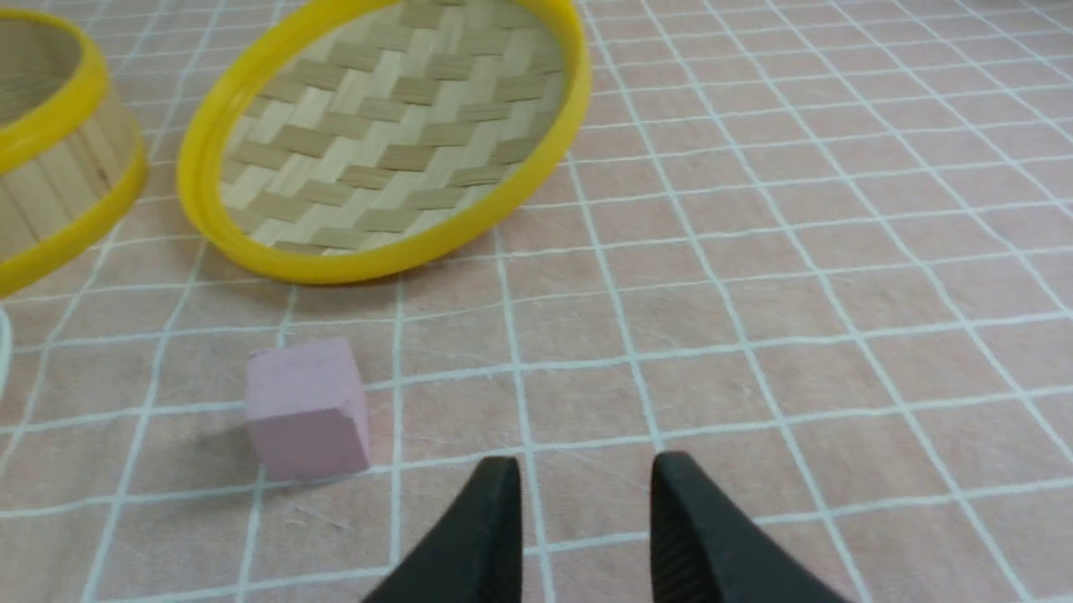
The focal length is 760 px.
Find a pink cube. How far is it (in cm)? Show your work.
Location: (307, 413)
Edge pixels: (294, 346), (317, 478)
Apparent size = √((317 - 294)² + (478 - 346)²) = 134 px
Physical size ≈ 4.7 cm
Depth = focal length · physical size / apparent size = 760 · 4.7 / 134 = 26.7 cm
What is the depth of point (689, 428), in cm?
28.4
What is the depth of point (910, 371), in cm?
30.2
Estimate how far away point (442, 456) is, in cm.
27.7
